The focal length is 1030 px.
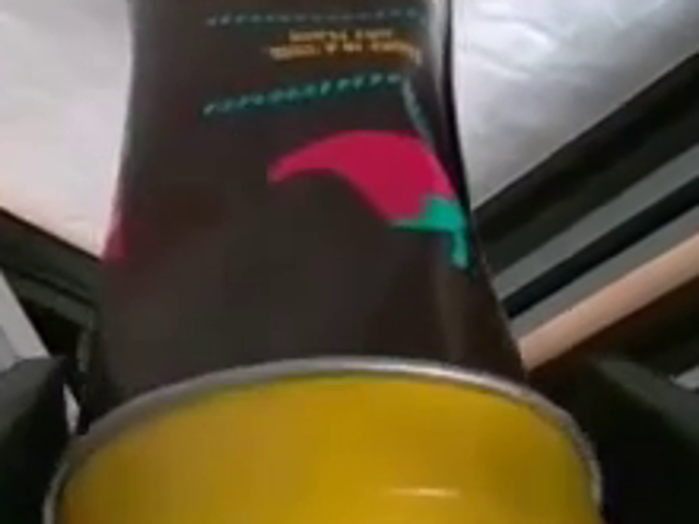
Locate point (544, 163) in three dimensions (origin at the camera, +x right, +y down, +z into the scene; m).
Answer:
(0.036, -0.019, 0.202)

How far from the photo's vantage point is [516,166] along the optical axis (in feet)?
0.67

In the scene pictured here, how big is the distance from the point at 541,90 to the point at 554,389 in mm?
84

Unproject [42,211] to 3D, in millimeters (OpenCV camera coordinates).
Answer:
(-61, -10, 201)

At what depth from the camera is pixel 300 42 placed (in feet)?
0.37

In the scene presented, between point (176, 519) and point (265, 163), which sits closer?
point (176, 519)

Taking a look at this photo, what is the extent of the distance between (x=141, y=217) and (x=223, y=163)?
0.034 feet

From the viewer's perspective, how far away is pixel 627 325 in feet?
0.77

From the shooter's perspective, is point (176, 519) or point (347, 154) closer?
point (176, 519)

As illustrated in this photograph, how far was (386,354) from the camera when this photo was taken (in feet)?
0.28

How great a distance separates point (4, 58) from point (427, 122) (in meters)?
0.09

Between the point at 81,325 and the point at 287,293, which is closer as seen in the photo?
the point at 287,293

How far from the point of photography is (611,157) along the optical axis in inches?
7.54

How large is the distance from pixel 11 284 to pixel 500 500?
14.6 centimetres

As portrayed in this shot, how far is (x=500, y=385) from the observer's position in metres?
0.09

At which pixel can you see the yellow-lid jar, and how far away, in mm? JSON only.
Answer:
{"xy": [293, 125], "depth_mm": 104}

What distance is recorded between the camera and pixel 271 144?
0.10 m

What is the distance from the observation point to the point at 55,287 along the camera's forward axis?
0.21m
